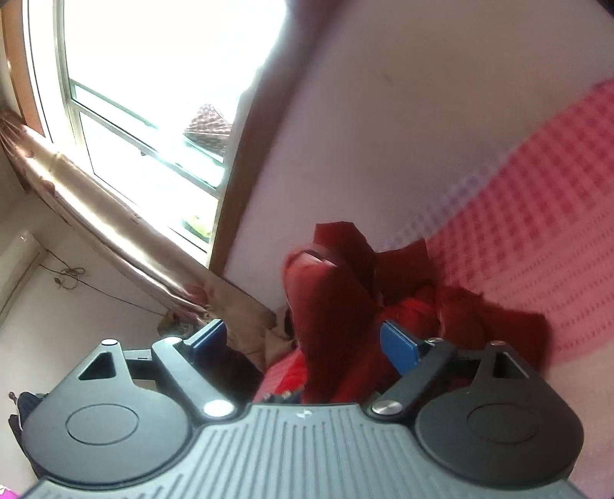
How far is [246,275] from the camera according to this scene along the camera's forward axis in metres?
0.934

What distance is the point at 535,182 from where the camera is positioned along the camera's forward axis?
0.235 metres

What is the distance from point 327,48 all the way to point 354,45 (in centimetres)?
4.3

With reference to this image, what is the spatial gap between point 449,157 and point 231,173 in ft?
1.489

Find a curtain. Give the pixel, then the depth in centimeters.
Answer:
[115,230], 94.1 centimeters

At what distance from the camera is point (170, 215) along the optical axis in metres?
1.034

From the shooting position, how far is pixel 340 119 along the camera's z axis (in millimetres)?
403

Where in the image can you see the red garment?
(345, 307)

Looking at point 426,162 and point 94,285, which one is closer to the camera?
point 426,162

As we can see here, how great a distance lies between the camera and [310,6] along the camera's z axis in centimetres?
28.9

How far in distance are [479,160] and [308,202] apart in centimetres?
33.6

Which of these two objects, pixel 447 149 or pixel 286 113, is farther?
pixel 286 113

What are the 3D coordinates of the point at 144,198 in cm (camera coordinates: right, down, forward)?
(-62.6, -20.6, 99.4)

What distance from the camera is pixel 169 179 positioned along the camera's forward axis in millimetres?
855

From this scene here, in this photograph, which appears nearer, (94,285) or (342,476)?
(342,476)

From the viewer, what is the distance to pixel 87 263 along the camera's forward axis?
54.29 inches

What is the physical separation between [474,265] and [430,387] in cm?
29.1

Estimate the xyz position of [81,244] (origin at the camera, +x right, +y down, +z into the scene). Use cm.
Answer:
(-135.6, -3.6, 135.8)

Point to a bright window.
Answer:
(154, 115)

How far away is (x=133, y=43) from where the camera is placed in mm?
473
